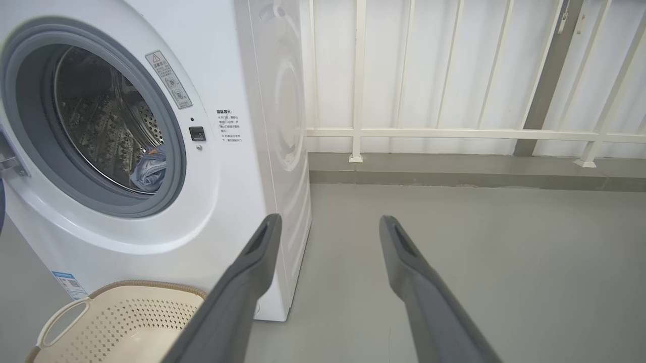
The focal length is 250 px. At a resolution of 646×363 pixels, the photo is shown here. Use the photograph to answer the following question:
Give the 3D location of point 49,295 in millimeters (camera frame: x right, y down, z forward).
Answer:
(-748, 319, 632)

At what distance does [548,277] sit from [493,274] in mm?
146

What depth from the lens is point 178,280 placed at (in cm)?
50.2

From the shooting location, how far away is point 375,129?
3.697 feet

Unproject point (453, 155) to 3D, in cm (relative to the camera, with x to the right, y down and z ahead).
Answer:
(70.0, -12.9, 130.3)

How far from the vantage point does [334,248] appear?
78.0 cm

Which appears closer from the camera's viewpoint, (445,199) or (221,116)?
(221,116)

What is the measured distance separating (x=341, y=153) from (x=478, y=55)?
72.4cm

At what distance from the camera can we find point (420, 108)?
3.669ft

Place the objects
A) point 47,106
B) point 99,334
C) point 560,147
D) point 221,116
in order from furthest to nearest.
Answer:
point 560,147 → point 99,334 → point 47,106 → point 221,116

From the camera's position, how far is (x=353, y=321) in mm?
556

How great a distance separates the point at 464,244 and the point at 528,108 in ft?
2.52

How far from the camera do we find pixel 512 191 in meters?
1.06

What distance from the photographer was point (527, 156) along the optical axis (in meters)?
1.25

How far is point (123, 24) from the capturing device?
0.30 metres

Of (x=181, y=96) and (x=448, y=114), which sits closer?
(x=181, y=96)

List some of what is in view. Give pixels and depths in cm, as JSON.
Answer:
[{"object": "cream basket", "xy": [121, 323], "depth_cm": 52.3}, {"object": "white railing", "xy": [454, 133], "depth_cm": 111.8}, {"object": "white washing machine", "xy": [237, 166], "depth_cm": 36.8}]

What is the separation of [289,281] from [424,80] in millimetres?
981
